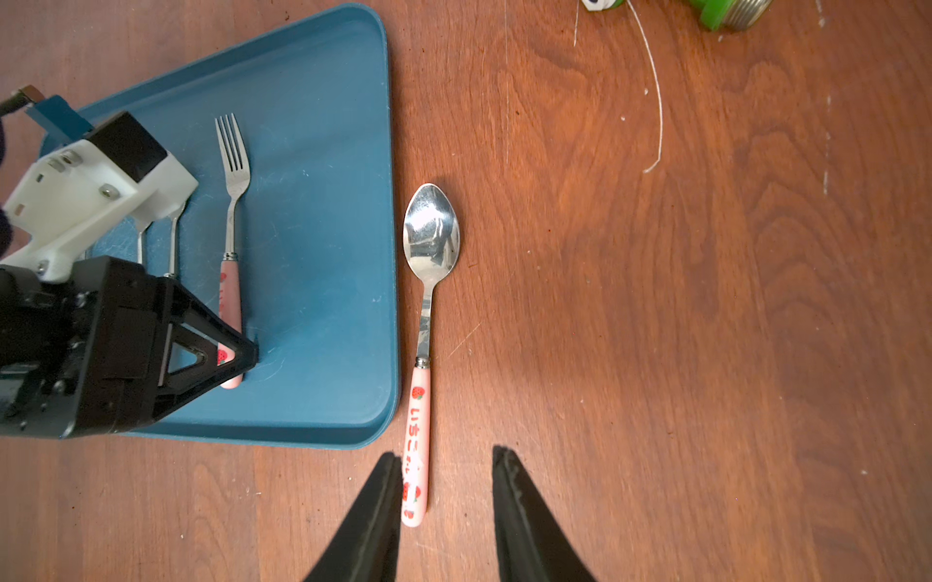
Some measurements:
What's the remaining forward stroke to the spoon at (432, 227), in cm? Number only.
=> 10.9
Which way is the spoon at (432, 227), left or right of the gripper jaws?
=> left
How do I get my jaws over to the fork at (234, 156)? Need all three directions. Report lengths in cm. Number only. Use signs: + is right and up and forward.
=> (-16.2, +6.0, +19.2)
State the distance between the gripper fingertips and the blue tray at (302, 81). Report lengths in cm. Number only.
=> 25.2
